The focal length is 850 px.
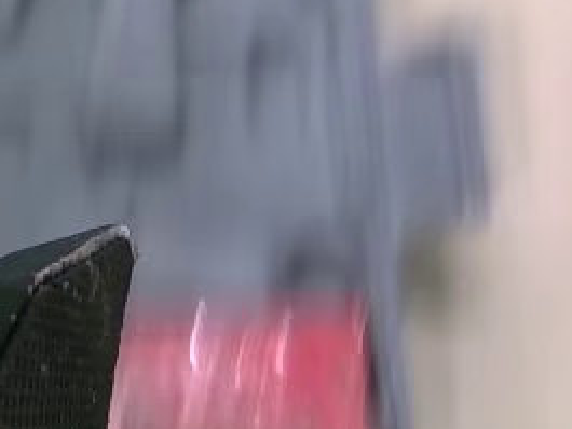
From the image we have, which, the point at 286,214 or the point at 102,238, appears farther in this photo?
the point at 286,214

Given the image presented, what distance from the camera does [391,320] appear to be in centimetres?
17.9

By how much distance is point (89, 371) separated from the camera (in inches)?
3.48

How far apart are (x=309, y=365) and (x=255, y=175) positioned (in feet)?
0.142

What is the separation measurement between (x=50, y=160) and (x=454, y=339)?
99mm

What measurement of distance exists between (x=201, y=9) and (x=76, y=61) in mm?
30

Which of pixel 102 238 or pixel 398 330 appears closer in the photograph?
pixel 102 238

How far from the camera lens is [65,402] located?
8.0 centimetres

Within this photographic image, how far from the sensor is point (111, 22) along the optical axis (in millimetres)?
182

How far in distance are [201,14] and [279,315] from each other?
70 mm

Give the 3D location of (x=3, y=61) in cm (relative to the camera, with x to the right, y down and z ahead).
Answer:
(-6.0, -3.3, 18.3)

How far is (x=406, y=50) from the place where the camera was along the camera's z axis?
207mm

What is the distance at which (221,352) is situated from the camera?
0.167 meters

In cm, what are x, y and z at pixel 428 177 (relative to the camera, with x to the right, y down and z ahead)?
(3.0, -0.8, 17.5)

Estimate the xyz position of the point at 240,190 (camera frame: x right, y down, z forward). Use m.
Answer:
(-0.010, -0.005, 0.185)

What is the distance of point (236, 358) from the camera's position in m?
0.168

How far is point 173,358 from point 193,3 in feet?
0.258

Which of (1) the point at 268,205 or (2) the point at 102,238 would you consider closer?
(2) the point at 102,238

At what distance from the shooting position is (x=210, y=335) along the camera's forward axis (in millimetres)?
168

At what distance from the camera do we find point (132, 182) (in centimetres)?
18.2
